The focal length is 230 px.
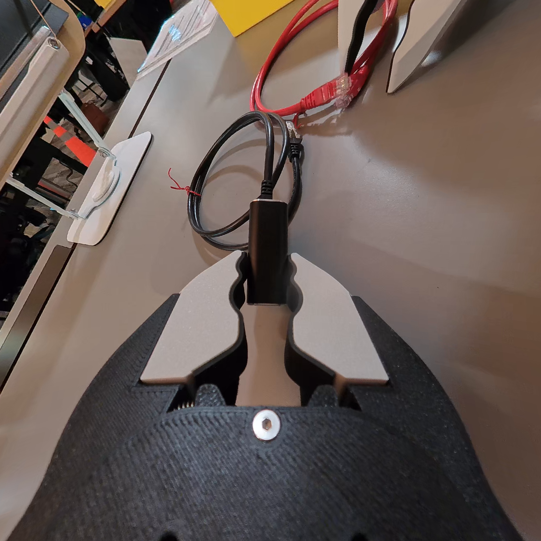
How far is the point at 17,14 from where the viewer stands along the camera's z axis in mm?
267

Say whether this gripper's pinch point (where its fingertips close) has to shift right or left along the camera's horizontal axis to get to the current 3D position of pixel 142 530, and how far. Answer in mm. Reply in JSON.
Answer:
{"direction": "left", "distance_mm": 20}

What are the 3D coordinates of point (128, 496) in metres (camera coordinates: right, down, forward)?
(-0.025, 0.040, 0.041)

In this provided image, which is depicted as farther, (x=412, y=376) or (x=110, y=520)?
(x=412, y=376)

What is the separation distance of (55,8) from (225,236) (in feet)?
1.252

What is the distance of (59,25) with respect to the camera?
28.7 cm

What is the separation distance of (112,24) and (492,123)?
3.070 meters

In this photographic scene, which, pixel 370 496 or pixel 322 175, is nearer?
pixel 370 496

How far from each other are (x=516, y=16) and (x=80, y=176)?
4.573 metres

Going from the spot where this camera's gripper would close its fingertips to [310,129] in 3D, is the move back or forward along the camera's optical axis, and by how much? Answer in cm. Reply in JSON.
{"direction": "forward", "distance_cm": 6.5}

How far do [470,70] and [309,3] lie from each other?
0.725ft

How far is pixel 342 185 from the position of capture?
0.565ft

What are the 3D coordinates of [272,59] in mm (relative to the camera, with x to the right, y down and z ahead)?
(3, -257, 276)

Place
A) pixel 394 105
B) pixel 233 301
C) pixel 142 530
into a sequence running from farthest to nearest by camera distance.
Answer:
pixel 394 105 → pixel 233 301 → pixel 142 530

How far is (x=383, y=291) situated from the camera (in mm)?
134

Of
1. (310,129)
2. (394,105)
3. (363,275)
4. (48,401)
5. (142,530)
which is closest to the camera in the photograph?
(142,530)

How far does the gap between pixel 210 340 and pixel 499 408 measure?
0.124m

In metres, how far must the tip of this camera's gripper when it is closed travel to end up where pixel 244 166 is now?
0.143

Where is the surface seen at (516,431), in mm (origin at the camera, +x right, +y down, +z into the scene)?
(99, 65, 92)

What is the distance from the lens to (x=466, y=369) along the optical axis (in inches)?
4.14

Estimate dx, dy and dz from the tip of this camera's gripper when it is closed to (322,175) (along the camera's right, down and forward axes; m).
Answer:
(0.044, -0.068, 0.040)

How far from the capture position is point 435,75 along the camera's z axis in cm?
16.3

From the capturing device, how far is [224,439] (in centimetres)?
4.8

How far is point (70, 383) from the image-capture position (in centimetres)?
26.9

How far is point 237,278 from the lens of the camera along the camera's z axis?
0.103m

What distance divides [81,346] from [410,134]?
0.408m

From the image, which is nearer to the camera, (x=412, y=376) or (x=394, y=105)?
(x=412, y=376)
